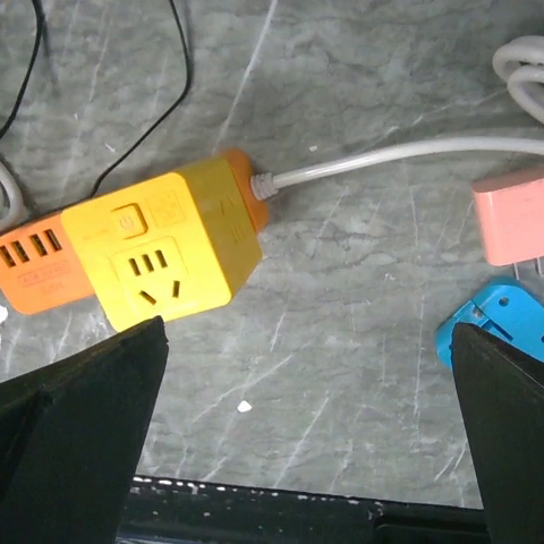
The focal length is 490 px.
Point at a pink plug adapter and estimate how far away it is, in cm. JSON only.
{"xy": [518, 197], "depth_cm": 24.9}
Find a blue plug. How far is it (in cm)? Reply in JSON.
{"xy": [504, 311], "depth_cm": 28.4}
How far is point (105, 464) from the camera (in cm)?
10.8
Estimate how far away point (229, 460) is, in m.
0.360
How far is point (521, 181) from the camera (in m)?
0.249
